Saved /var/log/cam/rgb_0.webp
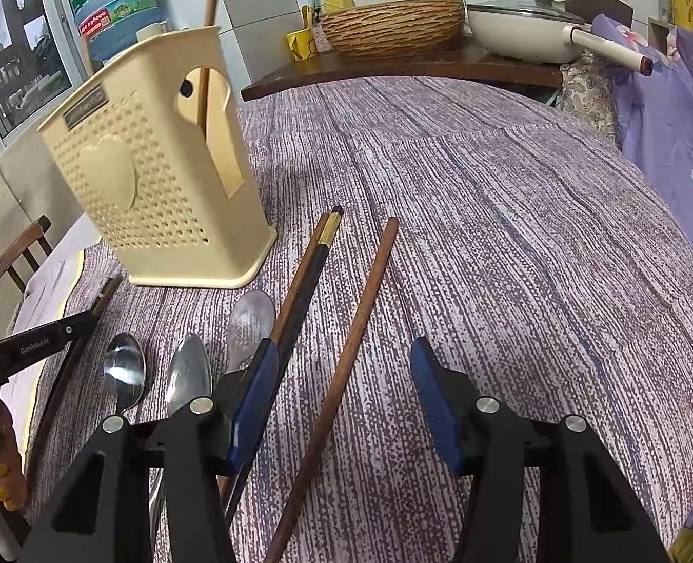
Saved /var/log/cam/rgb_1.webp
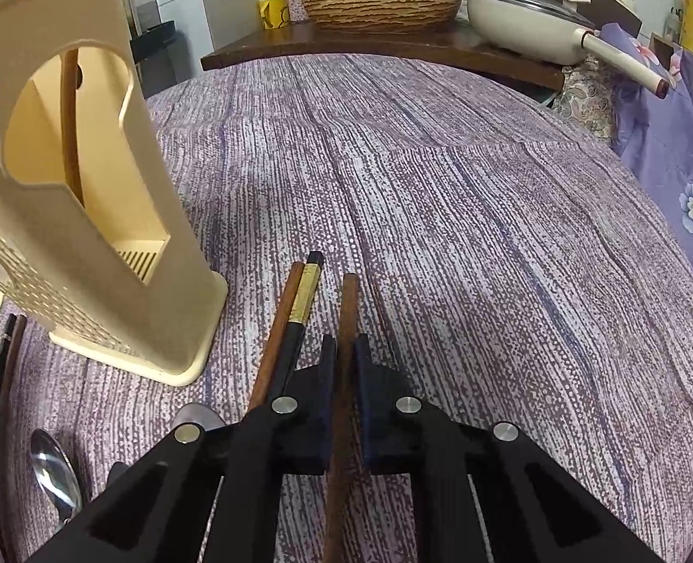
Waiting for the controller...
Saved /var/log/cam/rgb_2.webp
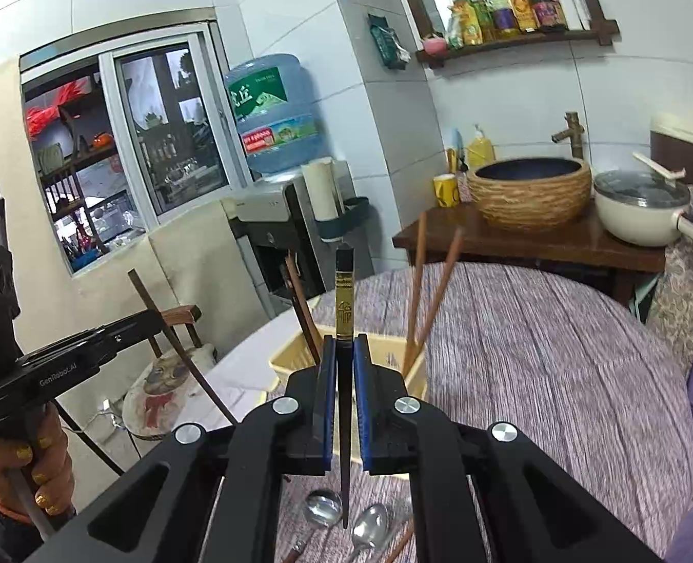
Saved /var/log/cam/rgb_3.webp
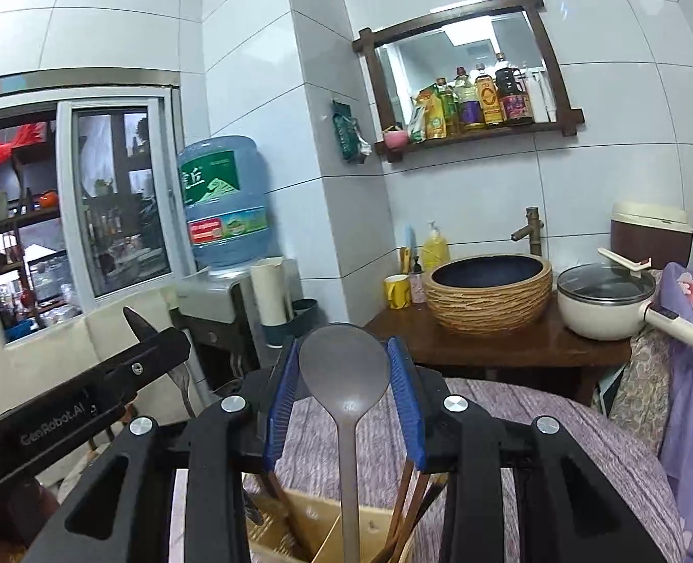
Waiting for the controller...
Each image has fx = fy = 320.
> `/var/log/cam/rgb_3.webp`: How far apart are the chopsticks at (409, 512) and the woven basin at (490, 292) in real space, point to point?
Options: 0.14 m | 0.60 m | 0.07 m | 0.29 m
0.60 m
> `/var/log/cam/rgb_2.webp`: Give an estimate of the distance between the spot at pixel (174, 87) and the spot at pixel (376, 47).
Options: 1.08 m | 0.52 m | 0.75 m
0.75 m
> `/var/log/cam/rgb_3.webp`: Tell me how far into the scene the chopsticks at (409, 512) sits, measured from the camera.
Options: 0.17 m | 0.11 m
0.17 m
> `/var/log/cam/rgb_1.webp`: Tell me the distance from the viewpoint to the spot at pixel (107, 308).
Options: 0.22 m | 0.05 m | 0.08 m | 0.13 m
0.08 m
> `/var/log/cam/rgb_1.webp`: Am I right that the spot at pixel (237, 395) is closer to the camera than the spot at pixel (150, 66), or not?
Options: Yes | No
Yes
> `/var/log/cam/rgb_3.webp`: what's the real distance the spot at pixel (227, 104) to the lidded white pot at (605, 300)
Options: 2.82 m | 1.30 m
1.30 m
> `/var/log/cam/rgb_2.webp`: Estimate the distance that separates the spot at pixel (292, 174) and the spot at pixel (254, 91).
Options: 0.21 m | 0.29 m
0.29 m
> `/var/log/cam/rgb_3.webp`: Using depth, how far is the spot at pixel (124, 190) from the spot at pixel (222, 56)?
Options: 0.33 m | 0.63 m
0.63 m
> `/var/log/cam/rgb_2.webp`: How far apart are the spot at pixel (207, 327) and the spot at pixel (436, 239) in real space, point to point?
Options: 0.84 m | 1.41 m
0.84 m
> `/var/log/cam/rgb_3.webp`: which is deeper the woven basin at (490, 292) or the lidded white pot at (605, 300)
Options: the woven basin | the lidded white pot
the woven basin
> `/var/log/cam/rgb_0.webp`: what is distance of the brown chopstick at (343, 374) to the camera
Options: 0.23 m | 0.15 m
0.15 m
